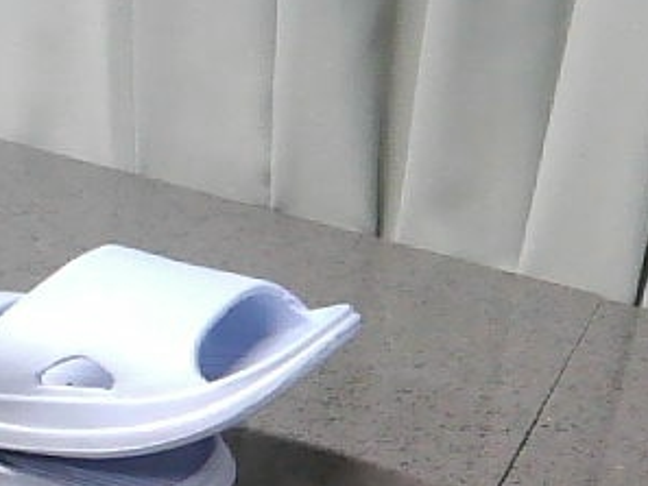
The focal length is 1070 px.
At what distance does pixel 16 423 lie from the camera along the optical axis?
0.426 m

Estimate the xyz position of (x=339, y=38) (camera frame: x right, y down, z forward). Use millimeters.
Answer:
(12, -141, 761)

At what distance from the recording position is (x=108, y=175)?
87.2 cm

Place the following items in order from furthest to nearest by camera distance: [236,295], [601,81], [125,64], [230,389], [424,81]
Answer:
[125,64] → [424,81] → [601,81] → [236,295] → [230,389]

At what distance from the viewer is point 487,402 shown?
581 millimetres

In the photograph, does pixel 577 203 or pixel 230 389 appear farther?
pixel 577 203

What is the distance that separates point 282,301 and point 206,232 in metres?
0.332

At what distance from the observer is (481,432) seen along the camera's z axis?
0.547m

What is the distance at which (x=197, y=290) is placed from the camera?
0.439 meters

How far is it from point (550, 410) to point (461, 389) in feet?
0.168

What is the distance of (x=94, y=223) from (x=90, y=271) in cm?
32.5

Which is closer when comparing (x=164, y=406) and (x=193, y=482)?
(x=164, y=406)

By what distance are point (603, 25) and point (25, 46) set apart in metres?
0.456

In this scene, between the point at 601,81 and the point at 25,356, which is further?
the point at 601,81

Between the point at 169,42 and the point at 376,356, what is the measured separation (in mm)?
325

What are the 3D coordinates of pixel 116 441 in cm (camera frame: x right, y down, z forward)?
(-7.6, 7.3, 40.2)

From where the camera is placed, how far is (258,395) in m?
0.394

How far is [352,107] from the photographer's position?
0.775 metres

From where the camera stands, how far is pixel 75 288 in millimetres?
438

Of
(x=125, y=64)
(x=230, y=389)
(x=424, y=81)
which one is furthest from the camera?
(x=125, y=64)

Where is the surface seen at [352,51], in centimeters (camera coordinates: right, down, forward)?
(2.1, -13.3, 76.1)

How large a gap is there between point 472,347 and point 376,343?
2.37 inches

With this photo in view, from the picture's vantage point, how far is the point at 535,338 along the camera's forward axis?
2.185ft
